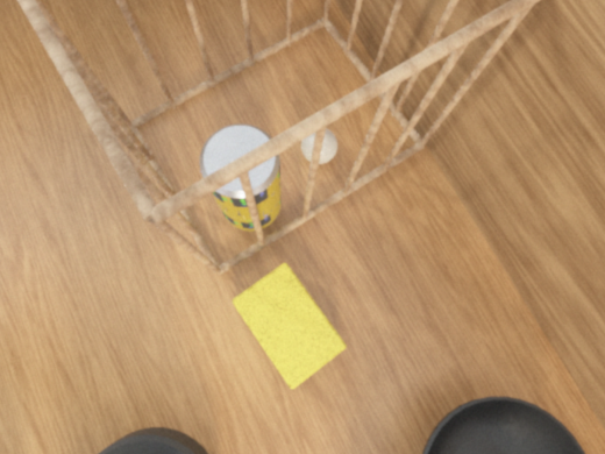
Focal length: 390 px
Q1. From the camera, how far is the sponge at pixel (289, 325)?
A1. about 37.8 cm

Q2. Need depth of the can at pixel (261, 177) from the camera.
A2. about 31.5 cm

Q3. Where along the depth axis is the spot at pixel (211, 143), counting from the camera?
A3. about 32.0 cm

